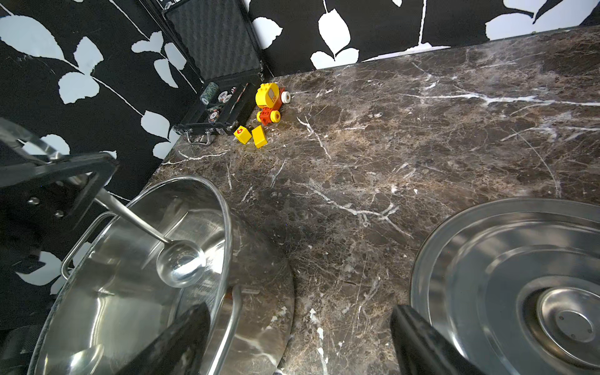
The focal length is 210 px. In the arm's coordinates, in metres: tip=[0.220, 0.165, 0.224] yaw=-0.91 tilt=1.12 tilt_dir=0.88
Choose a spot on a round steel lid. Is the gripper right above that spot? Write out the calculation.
Round steel lid: pixel (507, 263)
Where the gripper would land: (367, 336)
Error right in the image ≈ 0.162 m
Error up in the image ≈ 0.062 m
Image right, in the arm's axes = (cos(yaw), sin(yaw)) = (cos(-0.91), sin(-0.91)) = (0.614, -0.790)
Image up, in the arm's axes = (-sin(yaw), cos(yaw)) = (0.790, 0.614)
Move = error right × image right + error up × image up = 0.162 × (0.614, -0.790) + 0.062 × (0.790, 0.614) = (0.148, -0.090) m
New position = tip + move = (0.220, 0.165) + (0.148, -0.090) = (0.368, 0.075) m
Distance to move = √(0.148² + (-0.090)²) = 0.173 m
Lined up (within 0.02 m)? 0.173 ≥ 0.02, so no
